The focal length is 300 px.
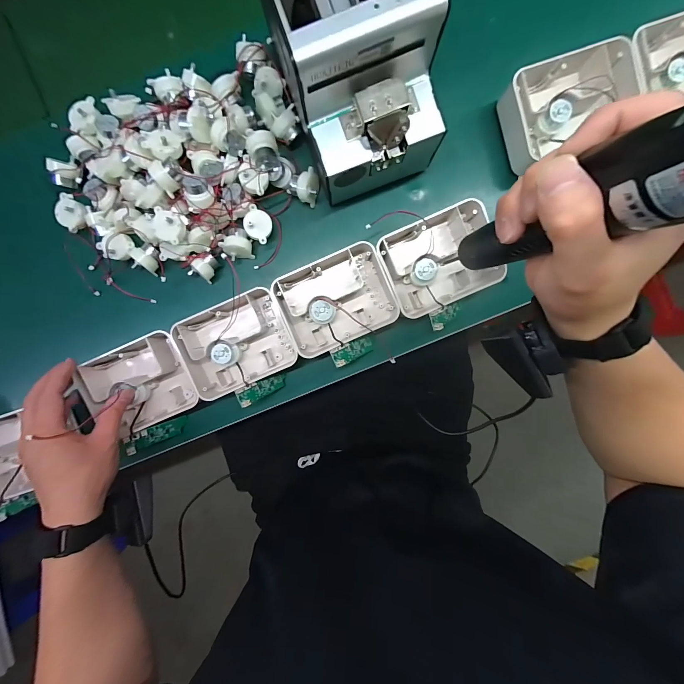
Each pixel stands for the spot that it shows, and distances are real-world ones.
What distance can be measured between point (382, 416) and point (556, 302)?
0.355 meters

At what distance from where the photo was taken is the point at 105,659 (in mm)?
287

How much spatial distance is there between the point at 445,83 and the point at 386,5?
0.195 metres

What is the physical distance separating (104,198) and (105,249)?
0.197 feet

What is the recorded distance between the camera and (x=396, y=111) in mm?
271

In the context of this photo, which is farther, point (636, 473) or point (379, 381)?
point (379, 381)

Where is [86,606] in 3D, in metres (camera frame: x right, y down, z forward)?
(-0.246, 0.254, 0.292)

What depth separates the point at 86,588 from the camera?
0.292 meters

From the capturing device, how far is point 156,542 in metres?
0.891

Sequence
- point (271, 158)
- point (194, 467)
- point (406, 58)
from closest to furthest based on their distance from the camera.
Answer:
point (406, 58) → point (271, 158) → point (194, 467)

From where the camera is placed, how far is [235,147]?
33.7cm

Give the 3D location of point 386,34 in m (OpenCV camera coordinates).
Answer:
(0.034, -0.236, 0.233)

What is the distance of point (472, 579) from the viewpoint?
0.249m

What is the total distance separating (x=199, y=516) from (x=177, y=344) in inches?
39.43

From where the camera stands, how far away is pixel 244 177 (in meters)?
0.332

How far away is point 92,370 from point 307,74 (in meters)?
0.388

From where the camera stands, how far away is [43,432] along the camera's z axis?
293 millimetres

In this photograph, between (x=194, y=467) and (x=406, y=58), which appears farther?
(x=194, y=467)

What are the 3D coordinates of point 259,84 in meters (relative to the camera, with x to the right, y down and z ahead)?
(-0.092, -0.288, 0.339)

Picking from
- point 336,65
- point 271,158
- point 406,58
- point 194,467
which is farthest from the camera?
point 194,467

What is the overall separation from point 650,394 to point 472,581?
0.655 ft

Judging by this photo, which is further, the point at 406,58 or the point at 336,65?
the point at 406,58

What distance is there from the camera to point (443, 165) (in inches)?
14.29
